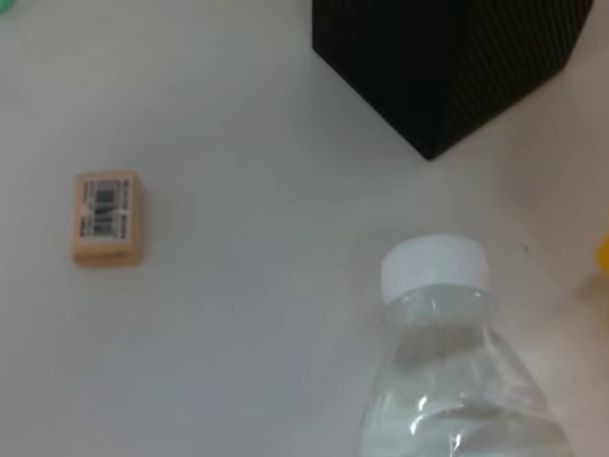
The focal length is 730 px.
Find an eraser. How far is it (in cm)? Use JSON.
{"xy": [105, 217], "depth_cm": 25.0}
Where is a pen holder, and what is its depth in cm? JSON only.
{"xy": [450, 55], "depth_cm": 22.6}
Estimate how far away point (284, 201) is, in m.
0.265
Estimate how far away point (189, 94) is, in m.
0.287
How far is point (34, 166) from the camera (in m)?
0.276
